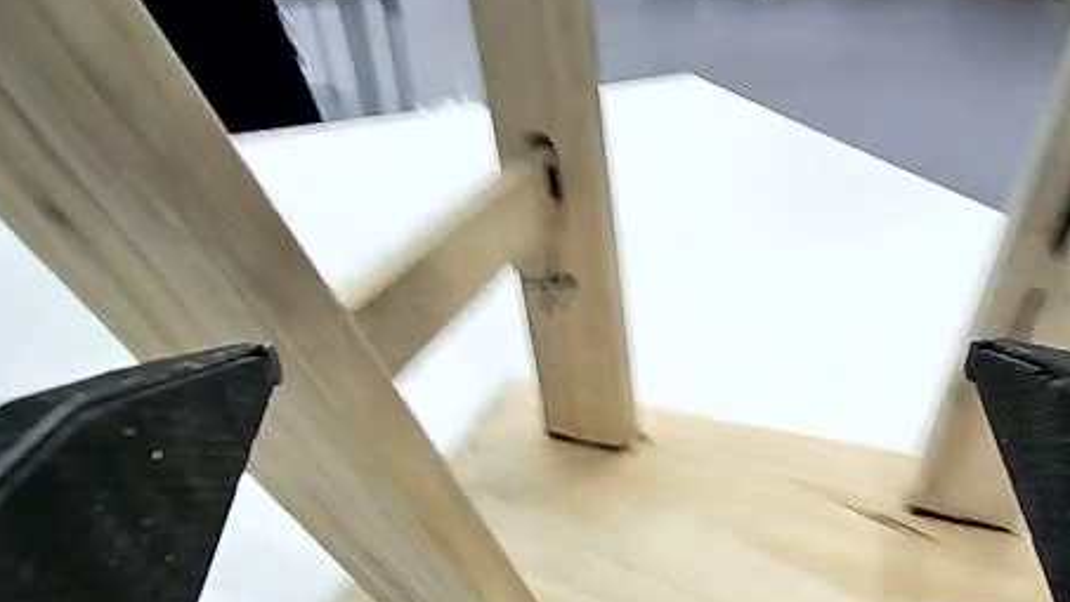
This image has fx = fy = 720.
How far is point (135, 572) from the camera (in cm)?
7.2
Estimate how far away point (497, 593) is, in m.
0.198
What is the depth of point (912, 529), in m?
0.259
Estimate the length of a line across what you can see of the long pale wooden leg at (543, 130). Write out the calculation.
Physical size: about 3.3 cm
Edge pixels: (498, 138), (600, 121)
Size in pixels = sqrt((600 - 498)^2 + (138 - 121)^2) = 103 px
